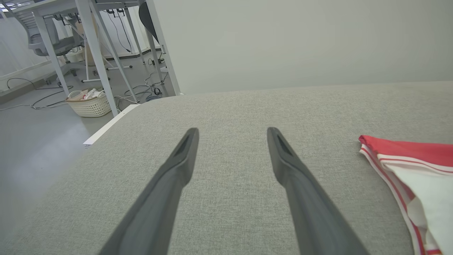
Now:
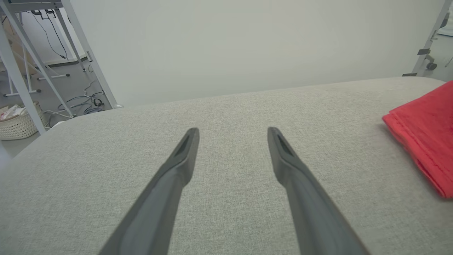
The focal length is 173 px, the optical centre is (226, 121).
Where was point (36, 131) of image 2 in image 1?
[109, 111]
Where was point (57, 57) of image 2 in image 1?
[124, 51]
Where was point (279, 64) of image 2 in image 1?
[341, 59]
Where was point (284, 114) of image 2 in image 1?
[353, 107]
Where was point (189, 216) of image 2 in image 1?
[271, 181]
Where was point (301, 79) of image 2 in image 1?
[365, 76]
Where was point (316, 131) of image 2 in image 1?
[391, 125]
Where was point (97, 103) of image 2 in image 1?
[157, 92]
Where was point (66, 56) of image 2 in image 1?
[130, 50]
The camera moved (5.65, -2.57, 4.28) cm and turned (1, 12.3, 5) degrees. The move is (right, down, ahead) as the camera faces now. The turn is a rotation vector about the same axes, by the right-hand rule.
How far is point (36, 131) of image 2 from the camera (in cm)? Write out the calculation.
Match in image 1: (109, 111)
Lens distortion: too large to triangulate
Depth: about 107.1 cm
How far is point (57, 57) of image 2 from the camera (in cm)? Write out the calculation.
Match in image 1: (124, 51)
Lens distortion: too large to triangulate
Depth: about 213.9 cm
